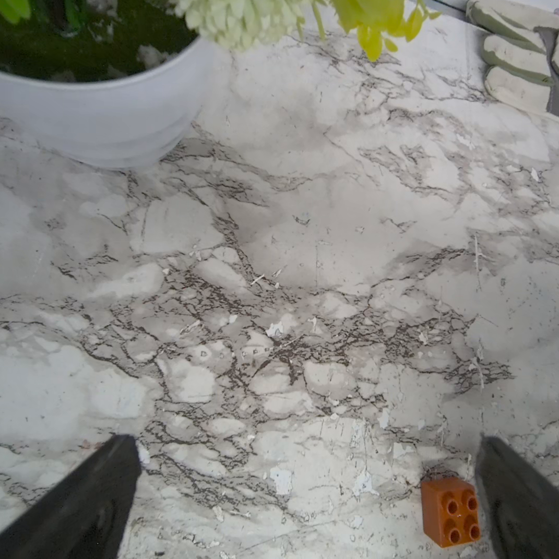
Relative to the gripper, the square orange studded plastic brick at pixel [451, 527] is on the right.
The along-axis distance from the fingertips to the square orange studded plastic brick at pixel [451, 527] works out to 6.9 cm.
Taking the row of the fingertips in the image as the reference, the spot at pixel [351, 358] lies above it.
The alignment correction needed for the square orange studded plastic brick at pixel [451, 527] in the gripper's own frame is 10.0 cm right and 17.1 cm down.
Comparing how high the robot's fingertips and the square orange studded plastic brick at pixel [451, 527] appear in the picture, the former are higher.
